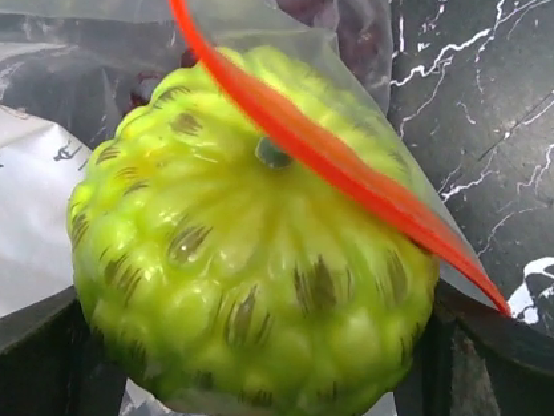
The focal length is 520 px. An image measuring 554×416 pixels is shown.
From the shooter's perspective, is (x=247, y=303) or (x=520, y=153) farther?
(x=520, y=153)

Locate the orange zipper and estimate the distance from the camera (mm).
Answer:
(304, 148), 97 mm

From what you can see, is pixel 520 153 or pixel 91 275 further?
pixel 520 153

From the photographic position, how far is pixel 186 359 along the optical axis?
0.089 metres

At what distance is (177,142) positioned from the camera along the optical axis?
0.345 feet

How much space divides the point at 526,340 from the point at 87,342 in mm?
83

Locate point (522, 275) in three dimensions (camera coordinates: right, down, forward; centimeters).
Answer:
(12.0, 3.3, 25.1)

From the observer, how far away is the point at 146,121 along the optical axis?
0.109m

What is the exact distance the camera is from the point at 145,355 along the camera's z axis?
0.299ft

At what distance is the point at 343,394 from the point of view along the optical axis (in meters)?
0.094

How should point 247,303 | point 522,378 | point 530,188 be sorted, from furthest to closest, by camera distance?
point 530,188 > point 247,303 > point 522,378

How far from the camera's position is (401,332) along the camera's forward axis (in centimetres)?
9.6

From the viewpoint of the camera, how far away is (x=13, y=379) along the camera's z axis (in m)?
0.078

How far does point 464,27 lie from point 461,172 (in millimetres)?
72

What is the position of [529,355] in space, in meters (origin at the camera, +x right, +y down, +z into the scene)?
(0.036, 0.021, 0.074)

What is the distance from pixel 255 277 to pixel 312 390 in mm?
23

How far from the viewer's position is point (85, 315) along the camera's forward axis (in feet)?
0.337
